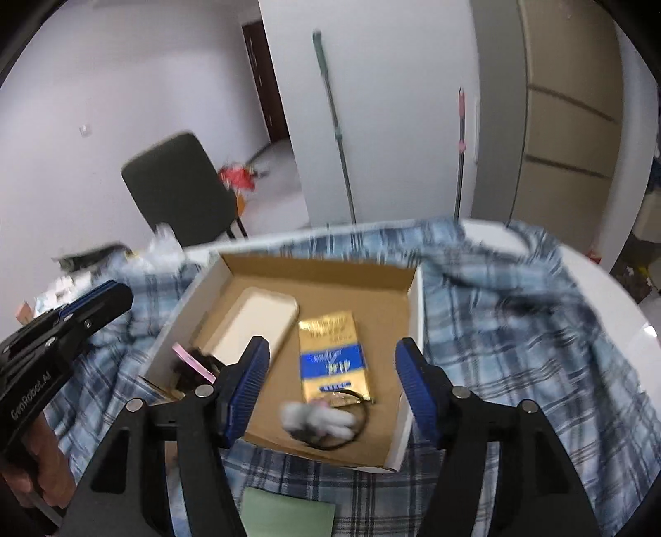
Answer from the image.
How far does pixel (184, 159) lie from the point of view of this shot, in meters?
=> 0.765 meters from the camera.
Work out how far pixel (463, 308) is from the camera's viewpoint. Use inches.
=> It's roughly 8.9 inches from the lens.
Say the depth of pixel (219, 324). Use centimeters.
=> Around 26.6 centimeters.
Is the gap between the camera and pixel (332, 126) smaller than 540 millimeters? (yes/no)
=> no
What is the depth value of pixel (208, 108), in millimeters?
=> I'd say 2063 millimeters.
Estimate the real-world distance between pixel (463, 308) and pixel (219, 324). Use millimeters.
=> It comes to 261 millimeters.
